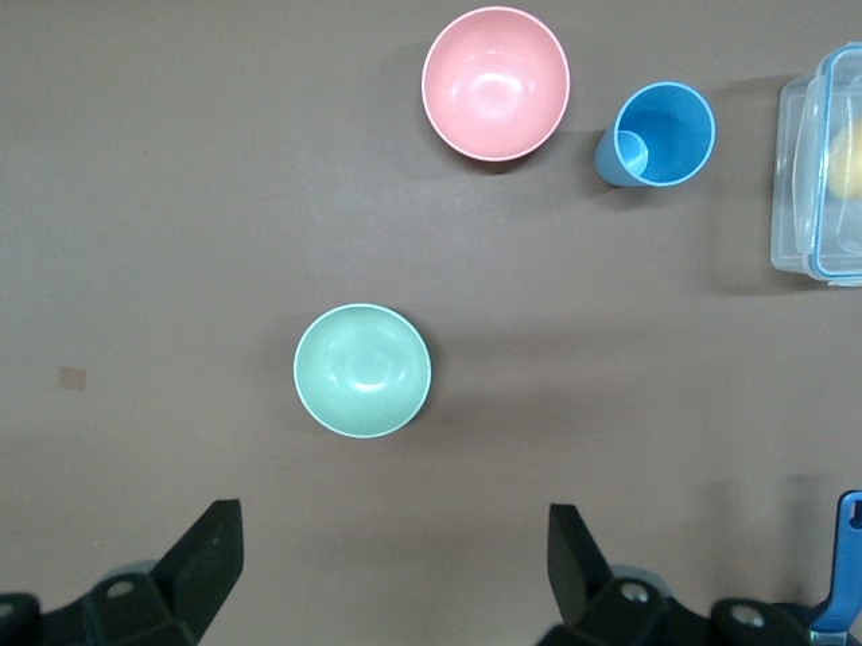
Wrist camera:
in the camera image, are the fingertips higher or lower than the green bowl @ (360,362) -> Lower
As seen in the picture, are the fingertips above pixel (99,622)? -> Yes
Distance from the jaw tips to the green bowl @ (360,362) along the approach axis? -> ~15.8 inches
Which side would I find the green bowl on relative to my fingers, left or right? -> Left
